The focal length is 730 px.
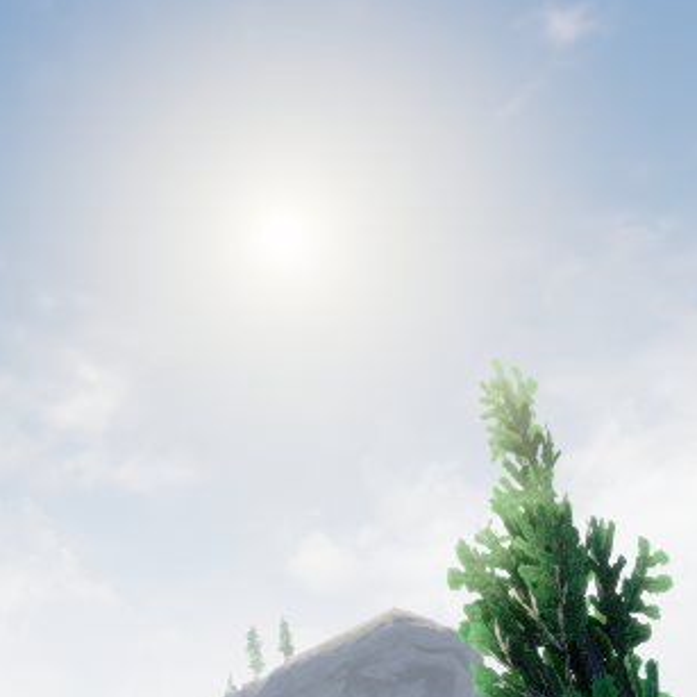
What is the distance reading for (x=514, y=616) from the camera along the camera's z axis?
2.71m

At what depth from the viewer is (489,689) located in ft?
8.51

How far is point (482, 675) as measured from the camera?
103 inches

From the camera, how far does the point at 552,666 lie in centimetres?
285

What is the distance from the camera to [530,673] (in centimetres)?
263

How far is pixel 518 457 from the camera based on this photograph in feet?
10.2

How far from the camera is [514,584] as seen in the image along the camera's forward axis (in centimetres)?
290
